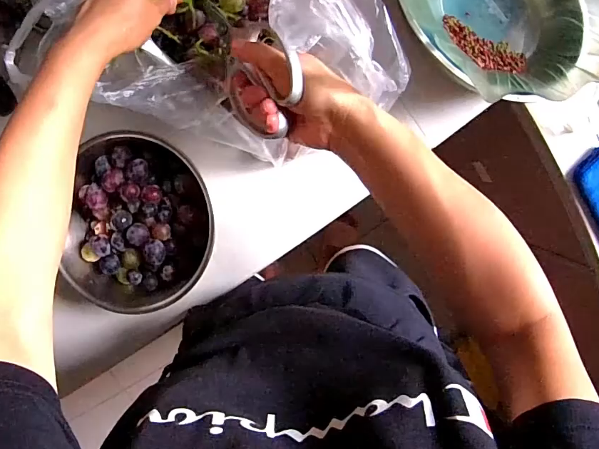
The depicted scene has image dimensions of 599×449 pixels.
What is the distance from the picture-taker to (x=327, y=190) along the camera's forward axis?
1.658 feet

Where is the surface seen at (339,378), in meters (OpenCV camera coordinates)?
(0.029, 0.100, 0.276)

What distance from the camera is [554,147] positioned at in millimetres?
494

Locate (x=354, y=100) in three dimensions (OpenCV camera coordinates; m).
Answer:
(0.043, -0.089, 0.310)

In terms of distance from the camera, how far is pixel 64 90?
0.800ft

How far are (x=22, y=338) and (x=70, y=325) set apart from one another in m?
0.288

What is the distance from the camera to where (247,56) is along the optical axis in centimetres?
32.9

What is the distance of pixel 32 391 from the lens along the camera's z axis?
189mm

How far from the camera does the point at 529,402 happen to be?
0.733 ft

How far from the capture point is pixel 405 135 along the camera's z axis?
30.7cm

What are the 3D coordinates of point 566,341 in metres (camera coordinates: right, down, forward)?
(0.181, 0.071, 0.245)

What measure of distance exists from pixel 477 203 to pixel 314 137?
131mm

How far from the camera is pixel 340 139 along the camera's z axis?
32.5cm

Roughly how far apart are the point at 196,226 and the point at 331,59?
8.75 inches

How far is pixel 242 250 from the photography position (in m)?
0.499
